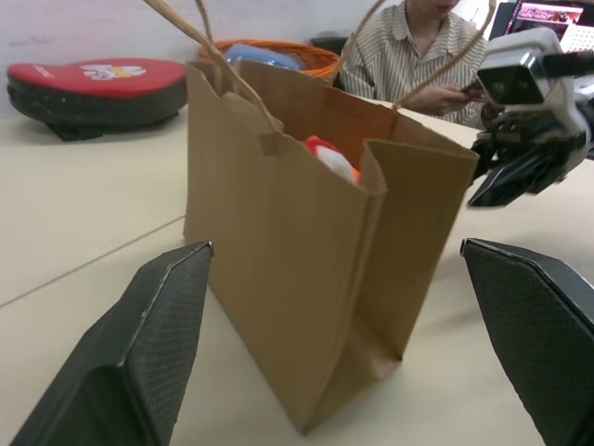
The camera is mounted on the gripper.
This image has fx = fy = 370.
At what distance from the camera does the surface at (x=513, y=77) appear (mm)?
254

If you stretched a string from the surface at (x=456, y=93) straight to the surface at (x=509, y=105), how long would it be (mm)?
777

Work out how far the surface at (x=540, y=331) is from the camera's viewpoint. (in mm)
70

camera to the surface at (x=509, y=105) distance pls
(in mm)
278

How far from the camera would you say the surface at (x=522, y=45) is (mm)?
251

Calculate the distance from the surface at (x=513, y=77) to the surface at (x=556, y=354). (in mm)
250

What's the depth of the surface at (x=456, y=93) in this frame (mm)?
965

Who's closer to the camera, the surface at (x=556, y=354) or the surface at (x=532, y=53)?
surface at (x=556, y=354)

